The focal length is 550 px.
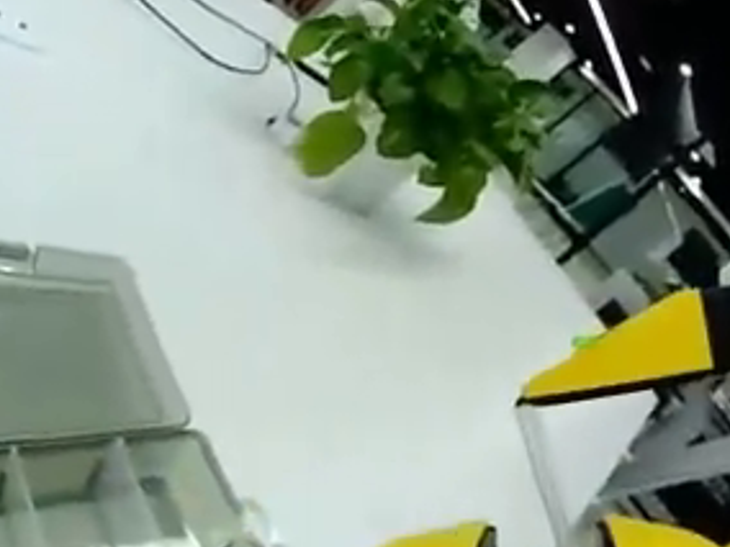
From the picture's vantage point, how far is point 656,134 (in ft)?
6.025

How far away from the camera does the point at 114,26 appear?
0.530 meters

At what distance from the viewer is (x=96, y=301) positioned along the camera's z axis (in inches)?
11.28

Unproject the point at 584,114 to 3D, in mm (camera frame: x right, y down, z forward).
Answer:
(2043, -1568, 4750)

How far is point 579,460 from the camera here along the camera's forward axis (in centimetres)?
69.0

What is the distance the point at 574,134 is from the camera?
187.40 inches

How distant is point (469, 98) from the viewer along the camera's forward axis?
58.7 centimetres

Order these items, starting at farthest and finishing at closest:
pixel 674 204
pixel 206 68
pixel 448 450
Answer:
pixel 674 204 > pixel 206 68 > pixel 448 450

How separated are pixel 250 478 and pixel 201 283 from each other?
156mm

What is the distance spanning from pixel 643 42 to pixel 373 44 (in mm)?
4971

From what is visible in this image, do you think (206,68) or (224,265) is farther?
(206,68)

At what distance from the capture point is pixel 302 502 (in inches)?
12.86

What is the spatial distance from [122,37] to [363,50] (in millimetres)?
291

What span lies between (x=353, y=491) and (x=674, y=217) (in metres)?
5.102

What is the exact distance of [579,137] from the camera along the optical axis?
15.524ft

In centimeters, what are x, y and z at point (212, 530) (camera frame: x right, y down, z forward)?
(-8.4, 12.3, 24.3)

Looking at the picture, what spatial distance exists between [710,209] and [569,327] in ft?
14.027

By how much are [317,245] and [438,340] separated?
18.9cm

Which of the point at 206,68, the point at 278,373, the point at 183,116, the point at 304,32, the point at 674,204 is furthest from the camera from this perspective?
the point at 674,204

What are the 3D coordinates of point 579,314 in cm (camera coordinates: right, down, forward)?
(60.9, 11.9, 145.8)

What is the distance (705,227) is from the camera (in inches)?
174.87

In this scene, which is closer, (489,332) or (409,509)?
(409,509)

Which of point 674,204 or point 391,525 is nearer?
point 391,525
